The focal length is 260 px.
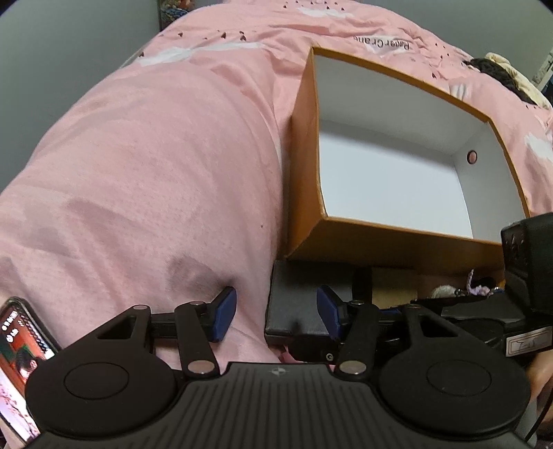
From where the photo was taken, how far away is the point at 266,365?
0.062 meters

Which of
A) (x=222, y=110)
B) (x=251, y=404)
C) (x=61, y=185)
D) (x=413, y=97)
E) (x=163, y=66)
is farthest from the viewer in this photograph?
(x=413, y=97)

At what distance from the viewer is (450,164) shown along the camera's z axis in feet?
1.226

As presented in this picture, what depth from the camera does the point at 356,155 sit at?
1.122ft

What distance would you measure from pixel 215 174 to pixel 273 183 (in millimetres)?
84

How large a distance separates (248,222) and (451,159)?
1.323 ft

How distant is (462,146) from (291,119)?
0.988 feet

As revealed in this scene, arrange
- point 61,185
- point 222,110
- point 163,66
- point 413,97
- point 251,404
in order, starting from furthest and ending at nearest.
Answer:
point 413,97 > point 163,66 > point 222,110 > point 61,185 > point 251,404

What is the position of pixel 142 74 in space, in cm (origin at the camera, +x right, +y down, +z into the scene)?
(-13.7, -15.9, 20.1)

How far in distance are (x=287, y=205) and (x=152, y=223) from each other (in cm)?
15.7

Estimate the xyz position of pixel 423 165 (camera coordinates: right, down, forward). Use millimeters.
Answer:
(238, -105, 361)

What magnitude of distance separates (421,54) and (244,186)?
0.807 meters

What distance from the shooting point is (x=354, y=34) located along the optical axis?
53.9 cm

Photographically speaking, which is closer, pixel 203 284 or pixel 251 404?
pixel 251 404

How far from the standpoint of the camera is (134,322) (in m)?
0.081

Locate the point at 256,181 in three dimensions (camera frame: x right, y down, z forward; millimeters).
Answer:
(-17, -40, 208)

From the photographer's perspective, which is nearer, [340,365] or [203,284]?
[340,365]

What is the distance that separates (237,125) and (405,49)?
0.662 meters

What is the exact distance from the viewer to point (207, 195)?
0.505ft

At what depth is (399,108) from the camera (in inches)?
12.51

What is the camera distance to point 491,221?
0.906ft

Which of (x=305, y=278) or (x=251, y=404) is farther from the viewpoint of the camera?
(x=305, y=278)

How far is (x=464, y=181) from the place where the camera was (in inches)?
13.43
